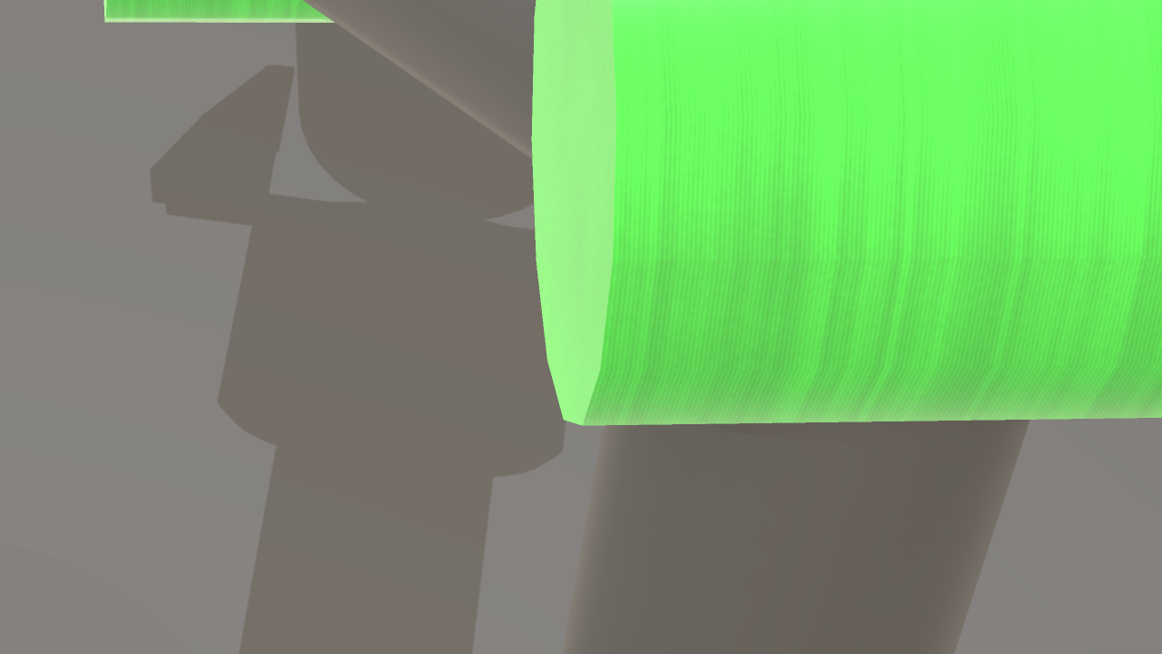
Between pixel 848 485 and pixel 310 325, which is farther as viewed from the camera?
pixel 310 325

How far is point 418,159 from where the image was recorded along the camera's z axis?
998 mm

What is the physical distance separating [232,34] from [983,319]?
0.630m

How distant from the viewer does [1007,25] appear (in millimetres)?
403

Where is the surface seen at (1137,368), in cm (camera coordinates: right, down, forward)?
(6.3, 0.5, 41.8)

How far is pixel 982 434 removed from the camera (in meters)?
0.444

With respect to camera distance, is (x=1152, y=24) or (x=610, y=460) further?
(x=610, y=460)

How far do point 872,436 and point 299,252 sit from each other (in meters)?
0.548

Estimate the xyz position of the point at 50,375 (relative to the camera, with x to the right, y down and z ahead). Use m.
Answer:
(-0.135, 0.012, 0.939)

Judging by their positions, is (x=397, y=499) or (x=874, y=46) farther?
(x=397, y=499)

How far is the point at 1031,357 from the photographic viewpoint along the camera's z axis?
0.414 metres

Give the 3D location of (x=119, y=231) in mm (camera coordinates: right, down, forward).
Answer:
(-122, -25, 971)

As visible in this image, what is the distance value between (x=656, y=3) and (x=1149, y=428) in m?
0.590

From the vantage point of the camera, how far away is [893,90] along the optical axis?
400 mm

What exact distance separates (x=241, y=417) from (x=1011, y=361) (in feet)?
1.774

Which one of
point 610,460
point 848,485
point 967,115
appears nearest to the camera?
point 967,115

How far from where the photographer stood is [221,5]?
25.24 inches

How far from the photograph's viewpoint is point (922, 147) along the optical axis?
15.76 inches

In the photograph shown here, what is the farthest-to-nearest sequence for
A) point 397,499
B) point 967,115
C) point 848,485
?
point 397,499 → point 848,485 → point 967,115

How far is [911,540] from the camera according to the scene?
45.7 centimetres

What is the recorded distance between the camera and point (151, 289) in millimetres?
960

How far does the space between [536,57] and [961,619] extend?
0.096 meters

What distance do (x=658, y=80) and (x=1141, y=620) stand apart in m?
0.558
